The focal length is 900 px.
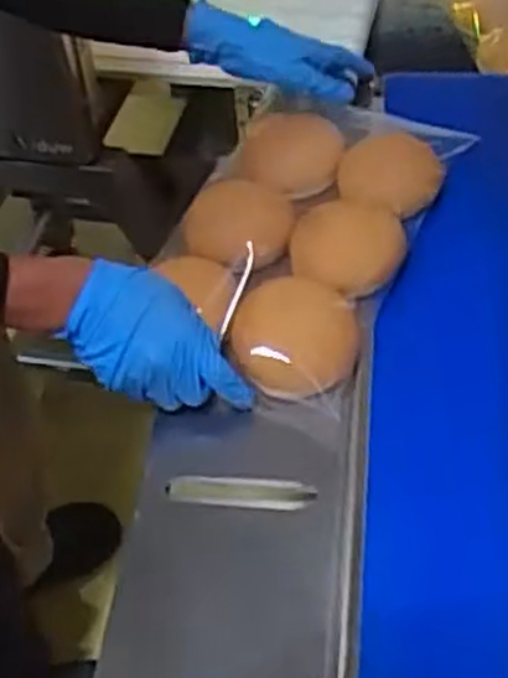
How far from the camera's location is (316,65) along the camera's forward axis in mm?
796

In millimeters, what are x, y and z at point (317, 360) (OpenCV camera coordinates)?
(48, 15, 685)

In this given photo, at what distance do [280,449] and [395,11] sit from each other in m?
0.687

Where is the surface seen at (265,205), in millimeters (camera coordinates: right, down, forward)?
(10, -111, 747)

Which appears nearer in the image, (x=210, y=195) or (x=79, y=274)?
(x=79, y=274)

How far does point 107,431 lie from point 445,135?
872 millimetres

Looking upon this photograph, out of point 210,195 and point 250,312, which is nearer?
point 250,312

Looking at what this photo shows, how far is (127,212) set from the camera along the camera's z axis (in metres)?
1.232

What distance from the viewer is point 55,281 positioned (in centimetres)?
63.3

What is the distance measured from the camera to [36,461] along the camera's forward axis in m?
1.444

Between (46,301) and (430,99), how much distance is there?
441 mm

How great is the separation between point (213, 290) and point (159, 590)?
0.845 ft

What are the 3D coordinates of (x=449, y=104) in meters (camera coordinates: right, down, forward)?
(0.189, -0.227, 0.851)

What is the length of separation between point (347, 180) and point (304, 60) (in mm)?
115

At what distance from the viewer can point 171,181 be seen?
3.831 feet

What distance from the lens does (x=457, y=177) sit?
811 millimetres

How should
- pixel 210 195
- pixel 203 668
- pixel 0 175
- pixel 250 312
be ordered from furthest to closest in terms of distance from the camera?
pixel 0 175 → pixel 210 195 → pixel 250 312 → pixel 203 668

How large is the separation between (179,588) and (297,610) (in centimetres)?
8.7

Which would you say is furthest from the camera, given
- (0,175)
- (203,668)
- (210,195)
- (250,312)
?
(0,175)

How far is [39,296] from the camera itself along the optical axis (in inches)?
24.87

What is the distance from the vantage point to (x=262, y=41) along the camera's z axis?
2.553ft

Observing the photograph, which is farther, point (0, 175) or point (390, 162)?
point (0, 175)

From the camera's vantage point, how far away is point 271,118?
84.8 centimetres
